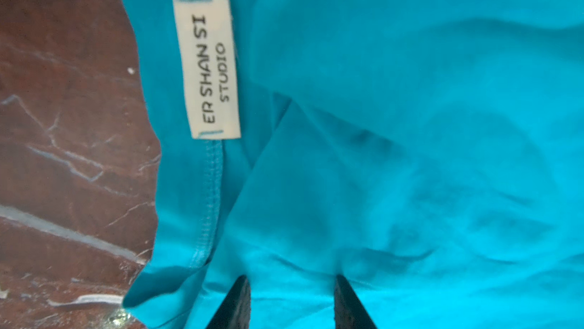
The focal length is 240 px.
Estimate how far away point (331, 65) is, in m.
0.068
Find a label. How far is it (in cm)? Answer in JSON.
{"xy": [203, 16], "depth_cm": 6.6}
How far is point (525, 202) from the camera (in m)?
0.082
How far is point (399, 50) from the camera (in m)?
0.065
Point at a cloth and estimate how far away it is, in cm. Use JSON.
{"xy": [429, 166], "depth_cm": 7.8}
